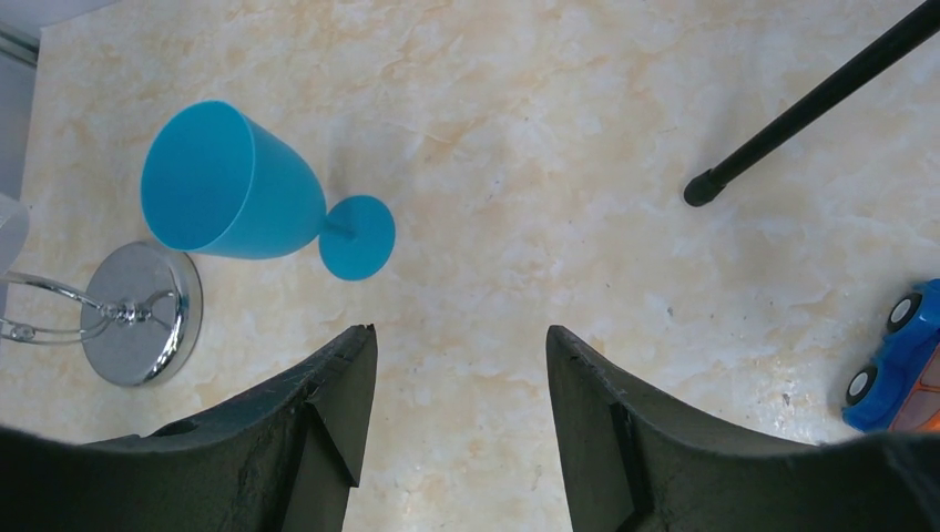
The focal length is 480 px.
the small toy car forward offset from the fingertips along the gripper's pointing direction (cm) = 3
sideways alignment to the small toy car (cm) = right: 23
